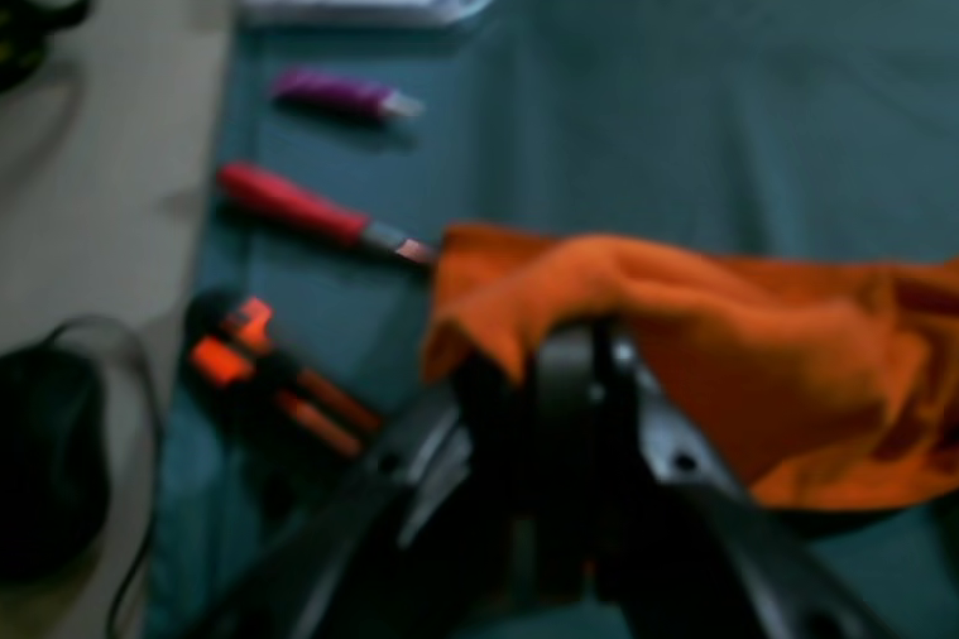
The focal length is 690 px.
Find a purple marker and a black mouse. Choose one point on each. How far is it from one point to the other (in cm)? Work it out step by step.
Purple marker: pixel (312, 89), depth ≈ 38.7 cm
Black mouse: pixel (19, 442), depth ≈ 27.9 cm
Offset in the image plane ≈ 21.3 cm
Depth offset = 38.7 - 27.9 = 10.8 cm
Distance = sqrt(offset in the image plane^2 + depth offset^2) = sqrt(21.3^2 + 10.8^2) = 23.9 cm
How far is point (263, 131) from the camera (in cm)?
38.7
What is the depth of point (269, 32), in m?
0.41
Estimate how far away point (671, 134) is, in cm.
40.0
